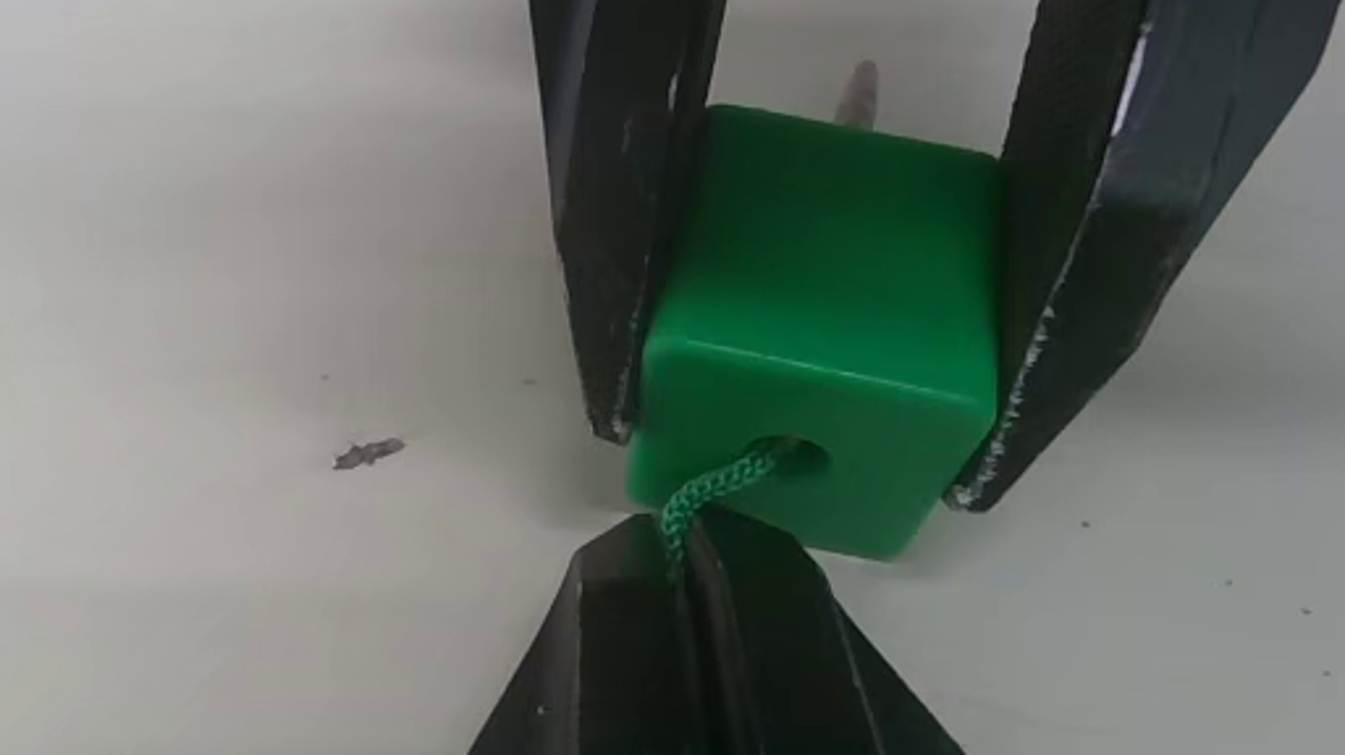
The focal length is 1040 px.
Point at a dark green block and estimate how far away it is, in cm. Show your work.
Position in the image: (824, 334)
Endpoints: (657, 302), (996, 370)
Size in pixels = sqrt((996 - 657)^2 + (370 - 302)^2) = 346 px
Physical size: about 2.6 cm
Depth = focal length * physical size / size in pixels = 1040 * 2.6 / 346 = 7.8 cm
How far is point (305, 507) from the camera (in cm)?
10.8
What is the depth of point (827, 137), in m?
0.089
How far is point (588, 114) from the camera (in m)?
0.073
